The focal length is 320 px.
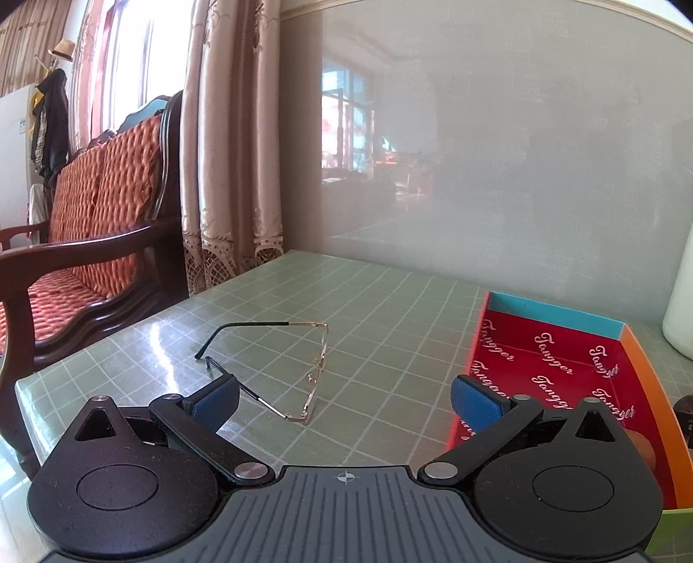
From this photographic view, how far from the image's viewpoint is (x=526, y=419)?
7.8 centimetres

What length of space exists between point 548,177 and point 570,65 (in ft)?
0.646

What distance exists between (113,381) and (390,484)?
0.282 m

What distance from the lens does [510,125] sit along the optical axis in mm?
395

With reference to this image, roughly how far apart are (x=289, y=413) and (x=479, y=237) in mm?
408

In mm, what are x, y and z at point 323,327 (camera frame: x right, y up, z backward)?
(-24, -29, -340)

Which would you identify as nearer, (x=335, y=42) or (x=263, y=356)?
(x=263, y=356)

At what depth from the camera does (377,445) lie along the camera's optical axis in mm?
198

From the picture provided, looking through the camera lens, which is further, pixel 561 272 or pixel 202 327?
pixel 561 272

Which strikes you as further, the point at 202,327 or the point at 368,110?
the point at 368,110

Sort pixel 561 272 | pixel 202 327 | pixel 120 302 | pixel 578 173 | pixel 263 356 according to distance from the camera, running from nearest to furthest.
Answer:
pixel 263 356 < pixel 202 327 < pixel 578 173 < pixel 561 272 < pixel 120 302

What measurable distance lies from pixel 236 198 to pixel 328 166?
186 mm

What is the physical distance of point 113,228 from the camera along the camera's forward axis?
0.697 meters

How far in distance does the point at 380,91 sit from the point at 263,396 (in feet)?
1.661

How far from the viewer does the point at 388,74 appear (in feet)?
1.483

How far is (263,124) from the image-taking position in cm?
51.5

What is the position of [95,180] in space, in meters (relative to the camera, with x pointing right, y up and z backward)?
(-0.870, 0.414, -0.814)

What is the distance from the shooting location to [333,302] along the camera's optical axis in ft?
1.312

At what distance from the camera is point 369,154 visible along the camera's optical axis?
1.726ft

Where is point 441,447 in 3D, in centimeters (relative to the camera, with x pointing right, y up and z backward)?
(6.3, -9.9, -19.5)

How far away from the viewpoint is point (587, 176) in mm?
360

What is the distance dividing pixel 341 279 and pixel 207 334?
0.709ft

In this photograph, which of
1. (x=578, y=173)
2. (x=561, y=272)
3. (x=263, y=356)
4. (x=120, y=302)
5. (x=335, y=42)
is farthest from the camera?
(x=120, y=302)
